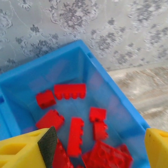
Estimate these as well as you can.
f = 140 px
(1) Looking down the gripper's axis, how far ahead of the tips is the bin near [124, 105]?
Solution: 9.7cm
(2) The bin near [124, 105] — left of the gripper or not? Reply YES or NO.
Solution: NO
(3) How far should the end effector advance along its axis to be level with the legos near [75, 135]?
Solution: 11.0cm
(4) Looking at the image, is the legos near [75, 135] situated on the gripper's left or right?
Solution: left
